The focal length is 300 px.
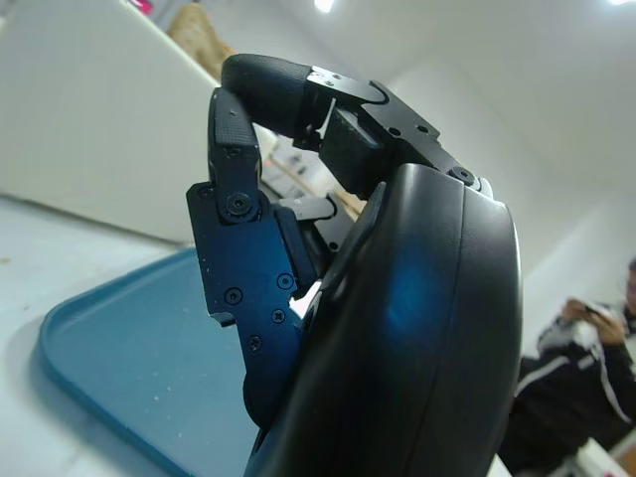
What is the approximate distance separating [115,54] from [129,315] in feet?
0.572

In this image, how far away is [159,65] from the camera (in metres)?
0.213

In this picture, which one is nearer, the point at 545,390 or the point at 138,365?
the point at 138,365

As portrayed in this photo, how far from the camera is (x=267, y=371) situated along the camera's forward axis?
0.071m

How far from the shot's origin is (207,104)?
252mm

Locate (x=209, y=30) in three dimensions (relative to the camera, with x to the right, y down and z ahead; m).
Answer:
(-0.090, -0.184, 0.268)

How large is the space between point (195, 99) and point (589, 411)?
1427 mm

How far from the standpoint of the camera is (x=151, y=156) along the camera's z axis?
251 millimetres

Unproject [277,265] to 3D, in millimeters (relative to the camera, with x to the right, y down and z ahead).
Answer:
(-8, 8, 77)

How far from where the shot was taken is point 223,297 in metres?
0.075

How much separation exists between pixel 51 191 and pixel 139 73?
110 mm

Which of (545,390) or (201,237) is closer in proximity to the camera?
(201,237)

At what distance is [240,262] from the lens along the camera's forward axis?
0.077 meters

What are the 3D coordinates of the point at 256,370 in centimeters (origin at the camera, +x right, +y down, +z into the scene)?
(-1.3, 3.2, 7.1)

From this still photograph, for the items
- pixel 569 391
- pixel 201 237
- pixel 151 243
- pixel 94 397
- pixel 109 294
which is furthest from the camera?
pixel 569 391

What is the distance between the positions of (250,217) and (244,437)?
179 millimetres

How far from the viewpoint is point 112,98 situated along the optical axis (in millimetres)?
209

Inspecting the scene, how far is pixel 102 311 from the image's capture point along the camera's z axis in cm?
19.7

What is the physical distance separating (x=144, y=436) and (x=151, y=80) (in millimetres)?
227

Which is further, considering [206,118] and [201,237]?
[206,118]

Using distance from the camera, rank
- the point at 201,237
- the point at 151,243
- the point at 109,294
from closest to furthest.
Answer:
the point at 201,237
the point at 109,294
the point at 151,243

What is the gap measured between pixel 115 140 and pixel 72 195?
0.183 ft

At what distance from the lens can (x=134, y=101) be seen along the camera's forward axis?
21.8 centimetres
